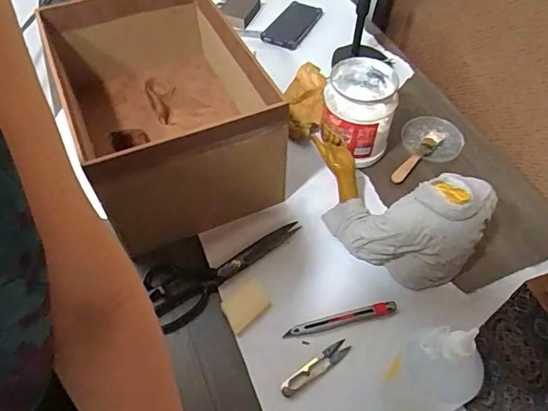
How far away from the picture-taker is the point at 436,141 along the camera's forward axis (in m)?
0.749

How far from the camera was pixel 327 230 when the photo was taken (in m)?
0.654

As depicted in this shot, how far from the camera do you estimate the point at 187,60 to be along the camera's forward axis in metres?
0.740

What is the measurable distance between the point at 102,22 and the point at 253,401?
1.980 feet

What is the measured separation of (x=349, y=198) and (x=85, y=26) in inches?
19.38

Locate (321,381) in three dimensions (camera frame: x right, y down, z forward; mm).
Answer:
(58, 215, 536)

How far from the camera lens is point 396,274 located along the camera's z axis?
0.605m

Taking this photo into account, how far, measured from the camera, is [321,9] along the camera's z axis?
2.949 ft

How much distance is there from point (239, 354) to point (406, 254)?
248 mm

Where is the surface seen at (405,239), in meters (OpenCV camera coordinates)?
(0.161, 0.042, 0.539)

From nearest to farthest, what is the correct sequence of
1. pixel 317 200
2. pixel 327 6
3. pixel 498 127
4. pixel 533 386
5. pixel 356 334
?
pixel 533 386 → pixel 356 334 → pixel 317 200 → pixel 498 127 → pixel 327 6

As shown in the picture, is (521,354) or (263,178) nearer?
(521,354)

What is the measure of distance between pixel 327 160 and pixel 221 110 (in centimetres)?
20.5

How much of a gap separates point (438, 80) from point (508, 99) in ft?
0.447

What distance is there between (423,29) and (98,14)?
0.597m

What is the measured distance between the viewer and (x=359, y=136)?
666 millimetres

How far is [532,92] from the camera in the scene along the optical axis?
719 mm

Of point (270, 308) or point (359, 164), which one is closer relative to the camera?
point (270, 308)

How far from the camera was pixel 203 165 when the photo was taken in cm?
53.9

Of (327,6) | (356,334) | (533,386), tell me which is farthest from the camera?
(327,6)

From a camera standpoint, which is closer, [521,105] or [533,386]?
[533,386]

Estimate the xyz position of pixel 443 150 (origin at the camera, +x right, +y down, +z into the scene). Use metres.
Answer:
(0.286, -0.093, 0.742)

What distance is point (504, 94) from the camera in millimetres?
759
